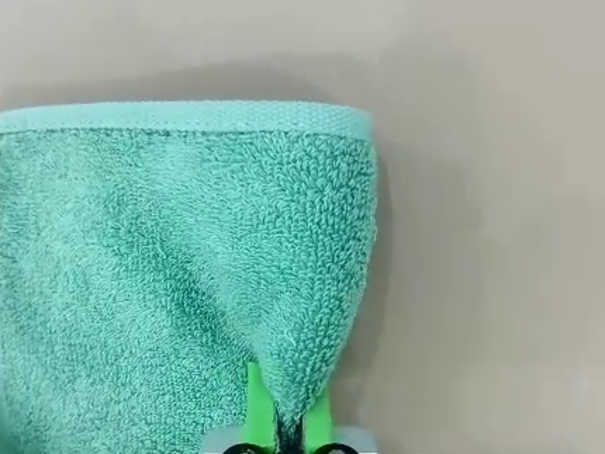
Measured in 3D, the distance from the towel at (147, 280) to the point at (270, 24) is 0.087m.
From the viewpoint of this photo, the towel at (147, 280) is 0.141m away.
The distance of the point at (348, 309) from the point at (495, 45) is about 0.091m.
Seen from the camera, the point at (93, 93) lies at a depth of 0.163m.
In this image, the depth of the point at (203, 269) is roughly 0.136m.
